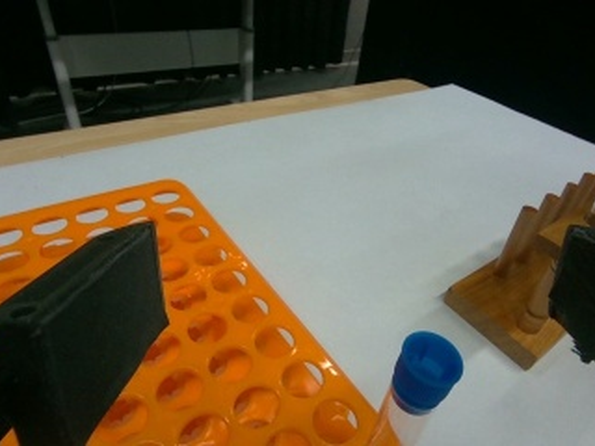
In the real world, how long is the blue cap at (x=428, y=367) (inches)? Leave out the unit.
0.8
Tell me the distance from the viewpoint to the orange rack at (x=240, y=383). Measure in inches. Leave out the unit.
6.6
